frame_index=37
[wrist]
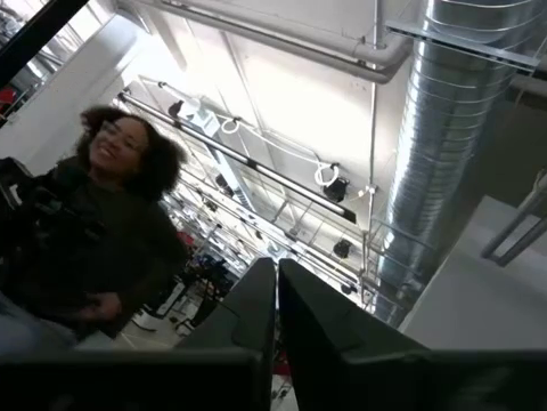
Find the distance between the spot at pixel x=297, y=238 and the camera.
4.81 m
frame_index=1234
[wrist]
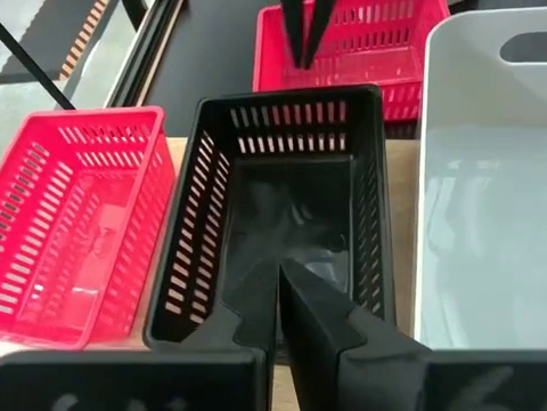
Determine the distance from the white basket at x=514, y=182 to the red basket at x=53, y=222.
0.31 m
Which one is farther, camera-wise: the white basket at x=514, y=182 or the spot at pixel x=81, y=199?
the spot at pixel x=81, y=199
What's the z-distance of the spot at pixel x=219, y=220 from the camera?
0.25 m
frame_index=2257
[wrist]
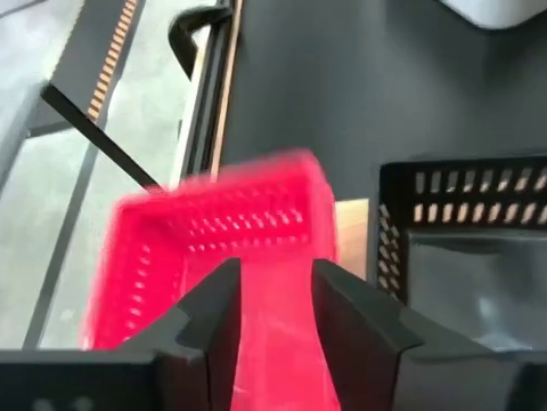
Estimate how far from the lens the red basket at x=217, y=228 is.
0.21 m
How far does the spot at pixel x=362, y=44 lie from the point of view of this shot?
0.36 m
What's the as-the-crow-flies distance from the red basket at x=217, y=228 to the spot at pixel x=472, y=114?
0.21 m
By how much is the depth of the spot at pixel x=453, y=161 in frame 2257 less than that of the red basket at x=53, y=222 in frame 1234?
0.10 m
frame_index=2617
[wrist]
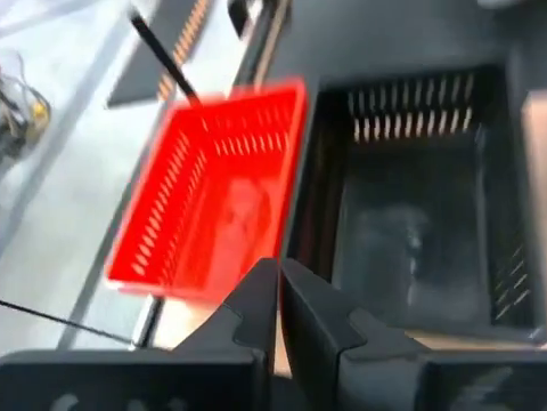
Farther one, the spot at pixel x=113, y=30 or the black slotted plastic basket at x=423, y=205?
the spot at pixel x=113, y=30
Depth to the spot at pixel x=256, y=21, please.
0.50 m
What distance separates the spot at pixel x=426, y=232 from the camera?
0.23 m
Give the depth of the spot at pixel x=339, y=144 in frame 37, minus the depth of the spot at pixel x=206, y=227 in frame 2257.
2.88 m
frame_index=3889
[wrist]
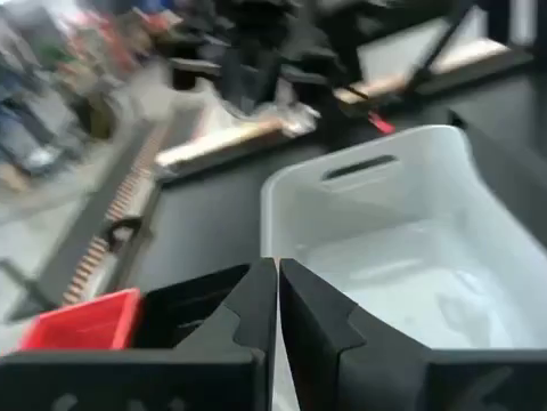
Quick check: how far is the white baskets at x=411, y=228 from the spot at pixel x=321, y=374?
0.28 m
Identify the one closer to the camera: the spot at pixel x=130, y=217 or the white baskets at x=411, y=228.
the white baskets at x=411, y=228
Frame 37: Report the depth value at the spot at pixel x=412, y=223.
2.81 m
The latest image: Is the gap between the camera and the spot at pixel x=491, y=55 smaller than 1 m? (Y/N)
Y
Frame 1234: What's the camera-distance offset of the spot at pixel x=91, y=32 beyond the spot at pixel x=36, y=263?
1.72 m
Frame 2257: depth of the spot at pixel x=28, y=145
1.92 m
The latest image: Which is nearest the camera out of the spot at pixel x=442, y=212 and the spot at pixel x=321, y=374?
the spot at pixel x=321, y=374
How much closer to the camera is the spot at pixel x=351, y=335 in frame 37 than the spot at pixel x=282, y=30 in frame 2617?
0.42 m
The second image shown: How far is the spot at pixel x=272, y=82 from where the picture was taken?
0.32 m
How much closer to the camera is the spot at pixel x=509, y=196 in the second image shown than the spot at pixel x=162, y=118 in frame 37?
4.23 m
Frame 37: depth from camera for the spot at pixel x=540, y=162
2.19 m
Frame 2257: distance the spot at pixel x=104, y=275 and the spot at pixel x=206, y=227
0.06 m
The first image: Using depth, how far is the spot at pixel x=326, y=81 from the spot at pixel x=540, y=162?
1.35 m
